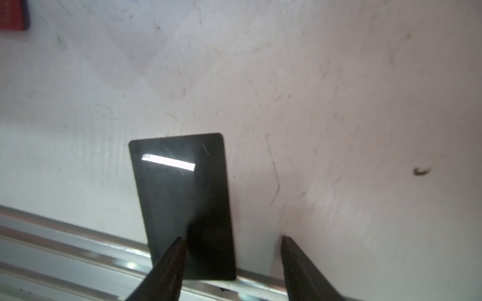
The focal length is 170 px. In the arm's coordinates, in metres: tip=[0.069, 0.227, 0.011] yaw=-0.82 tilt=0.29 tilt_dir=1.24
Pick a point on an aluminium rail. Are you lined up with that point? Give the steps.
Aluminium rail: pixel (65, 234)
Going straight down, the gripper lands at: (230, 239)
Gap right in the image ~ -0.110 m
Gap up in the image ~ -0.005 m, ignoring height (the point only appears above the landing spot because of the viewpoint)
Image right, in the arm's axes = (cos(yaw), sin(yaw)) = (cos(-0.82), sin(-0.82)) = (0.682, -0.731)
Image up, in the arm's axes = (-sin(yaw), cos(yaw)) = (0.731, 0.682)
Move = gap right * image right + gap up * image up = -0.110 * (0.682, -0.731) + (-0.005) * (0.731, 0.682) = (-0.079, 0.077) m
New position = tip + move = (0.069, 0.227) + (-0.079, 0.077) = (-0.010, 0.304) m
Distance to move = sqrt((-0.079)**2 + 0.077**2) = 0.110 m
Lined up (within 0.02 m)? 0.110 >= 0.02, so no
